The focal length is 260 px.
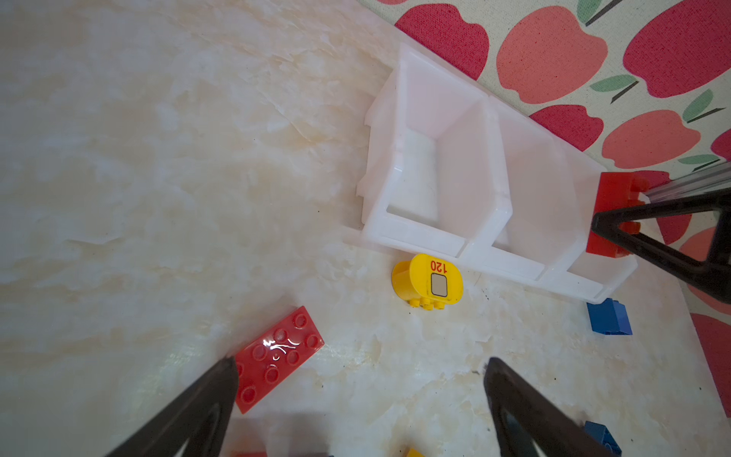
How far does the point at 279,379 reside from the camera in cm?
17.1

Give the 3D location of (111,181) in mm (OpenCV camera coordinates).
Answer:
(-178, -28, 183)

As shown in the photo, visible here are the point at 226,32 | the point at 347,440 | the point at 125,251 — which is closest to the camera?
the point at 125,251

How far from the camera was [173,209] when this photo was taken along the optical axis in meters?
0.194

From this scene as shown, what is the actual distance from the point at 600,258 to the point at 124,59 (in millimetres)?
572

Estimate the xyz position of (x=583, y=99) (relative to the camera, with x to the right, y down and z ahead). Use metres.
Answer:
(0.443, -0.230, 0.507)

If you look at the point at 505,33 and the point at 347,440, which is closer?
the point at 347,440

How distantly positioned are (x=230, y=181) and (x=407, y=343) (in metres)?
0.210

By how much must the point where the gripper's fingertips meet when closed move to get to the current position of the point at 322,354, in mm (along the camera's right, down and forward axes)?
(-30, 48, 113)

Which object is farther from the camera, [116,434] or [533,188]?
[533,188]

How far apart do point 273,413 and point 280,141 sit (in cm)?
21.4

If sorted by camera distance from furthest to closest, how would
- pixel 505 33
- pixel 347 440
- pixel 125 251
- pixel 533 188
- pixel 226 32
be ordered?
pixel 505 33
pixel 533 188
pixel 226 32
pixel 347 440
pixel 125 251

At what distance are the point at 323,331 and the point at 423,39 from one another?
477 mm

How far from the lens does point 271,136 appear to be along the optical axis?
0.249m

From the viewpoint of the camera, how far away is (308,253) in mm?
228

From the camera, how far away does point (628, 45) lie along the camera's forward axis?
42.4 centimetres

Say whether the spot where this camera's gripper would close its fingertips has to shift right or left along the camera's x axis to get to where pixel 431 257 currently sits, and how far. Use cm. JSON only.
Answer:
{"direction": "right", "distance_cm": 6.9}

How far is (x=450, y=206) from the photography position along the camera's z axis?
293 millimetres

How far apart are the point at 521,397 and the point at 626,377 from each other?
0.483 meters

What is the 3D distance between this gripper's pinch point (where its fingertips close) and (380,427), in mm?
156

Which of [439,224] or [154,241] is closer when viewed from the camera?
[154,241]

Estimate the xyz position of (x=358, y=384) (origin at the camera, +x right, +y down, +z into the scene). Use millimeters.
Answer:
(-1, 125, 211)

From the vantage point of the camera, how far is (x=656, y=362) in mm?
419

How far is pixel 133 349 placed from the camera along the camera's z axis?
6.30 inches

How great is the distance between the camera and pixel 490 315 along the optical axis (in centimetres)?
29.7

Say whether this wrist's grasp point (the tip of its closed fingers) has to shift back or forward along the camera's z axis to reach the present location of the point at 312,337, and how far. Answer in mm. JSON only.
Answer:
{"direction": "forward", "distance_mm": 95}

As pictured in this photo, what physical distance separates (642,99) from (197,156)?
75.5 centimetres
